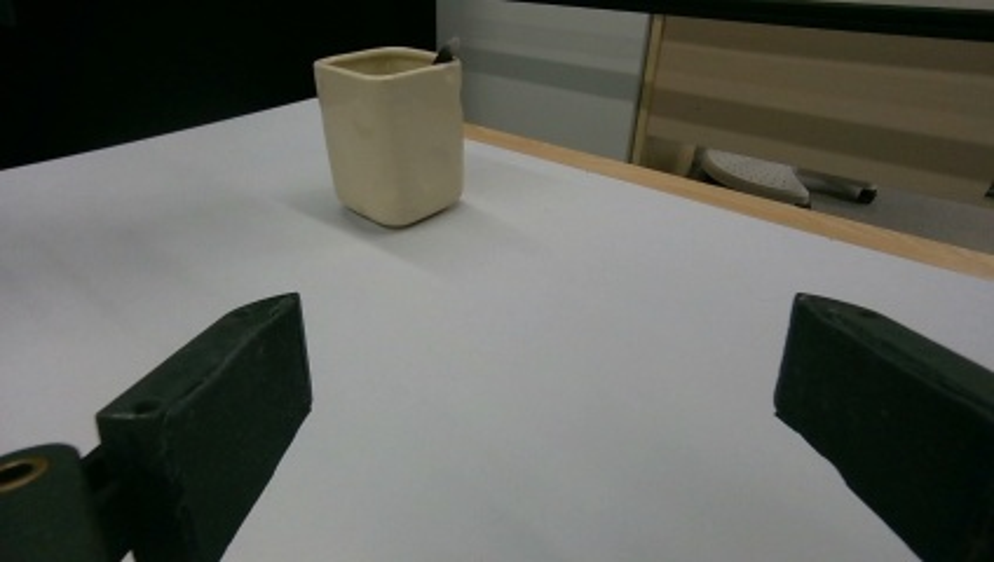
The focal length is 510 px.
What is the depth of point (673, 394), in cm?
23.8
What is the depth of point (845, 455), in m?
0.079
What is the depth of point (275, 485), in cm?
19.5
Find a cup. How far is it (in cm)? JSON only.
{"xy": [387, 94], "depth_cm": 31.2}
